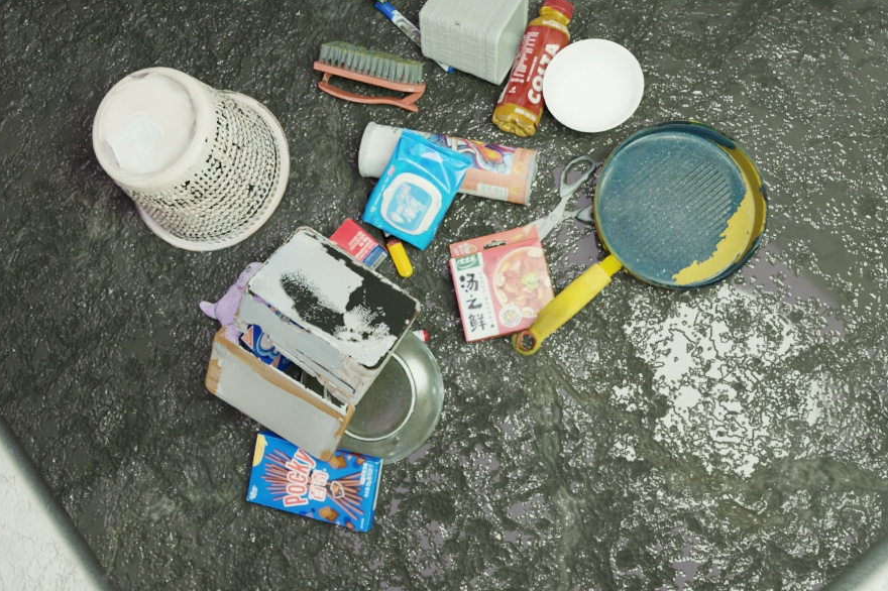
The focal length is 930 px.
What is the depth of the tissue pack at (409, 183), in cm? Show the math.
Edge pixels: (439, 145), (392, 236)
True size across the line of sight ≈ 12.3 cm
Size in the image = √((439 - 392)² + (236 - 145)²) = 102 px
Distance from the camera = focal length × true size / size in the image = 930 × 12.3 / 102 = 112.1 cm
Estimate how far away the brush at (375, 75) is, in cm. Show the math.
Edge pixels: (314, 62), (424, 90)
True size across the line of sight ≈ 14.9 cm
Size in the image = √((424 - 314)² + (90 - 62)²) = 114 px
Distance from the camera = focal length × true size / size in the image = 930 × 14.9 / 114 = 121.6 cm
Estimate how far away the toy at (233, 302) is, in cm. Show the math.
Edge pixels: (262, 263), (209, 318)
True size across the line of sight ≈ 9.8 cm
Size in the image = √((262 - 209)² + (318 - 263)²) = 76 px
Distance from the camera = focal length × true size / size in the image = 930 × 9.8 / 76 = 119.9 cm
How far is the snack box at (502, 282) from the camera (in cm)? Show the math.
Edge pixels: (489, 234), (513, 333)
True size across the line of sight ≈ 12.3 cm
Size in the image = √((513 - 489)² + (333 - 234)²) = 102 px
Distance from the camera = focal length × true size / size in the image = 930 × 12.3 / 102 = 112.1 cm
